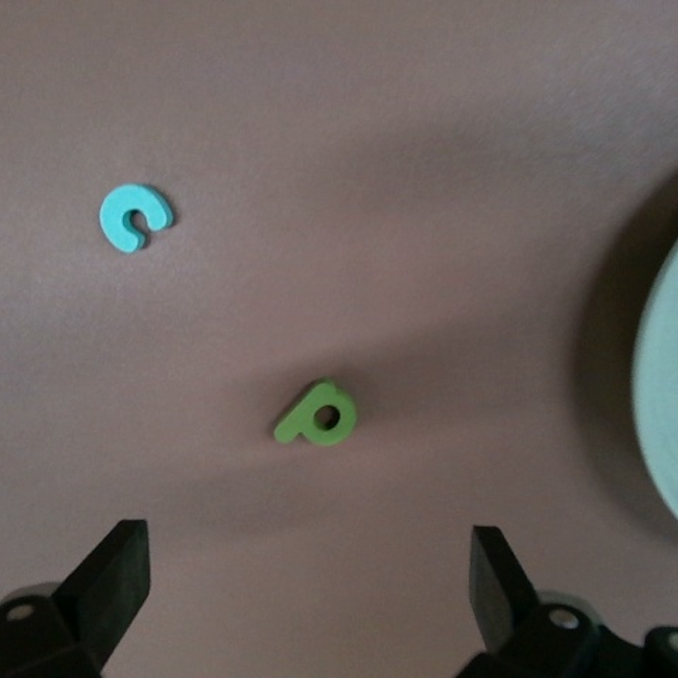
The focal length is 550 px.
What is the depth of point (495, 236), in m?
0.217
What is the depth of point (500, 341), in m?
0.228
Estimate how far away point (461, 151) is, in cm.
20.9
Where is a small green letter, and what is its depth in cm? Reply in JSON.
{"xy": [304, 420], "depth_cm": 22.6}
